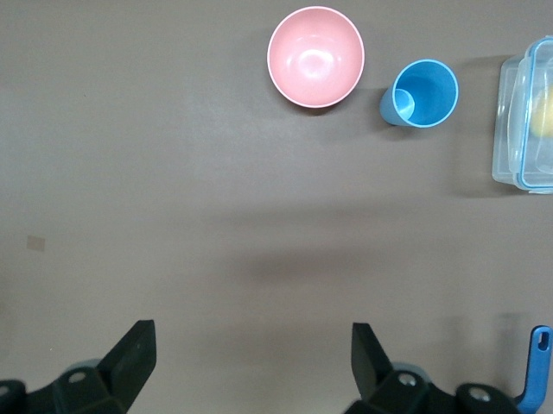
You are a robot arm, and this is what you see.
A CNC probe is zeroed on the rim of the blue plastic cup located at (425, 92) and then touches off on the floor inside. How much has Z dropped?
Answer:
~9.7cm
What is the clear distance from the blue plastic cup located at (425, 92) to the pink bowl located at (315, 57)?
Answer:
~3.9cm
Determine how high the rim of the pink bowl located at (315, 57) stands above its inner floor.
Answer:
~3.9cm
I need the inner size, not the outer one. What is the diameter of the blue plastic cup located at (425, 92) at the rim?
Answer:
~7.7cm
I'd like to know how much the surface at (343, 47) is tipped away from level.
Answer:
~45 degrees
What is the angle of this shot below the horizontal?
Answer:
~82 degrees
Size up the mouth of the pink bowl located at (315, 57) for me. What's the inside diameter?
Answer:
~12.5cm
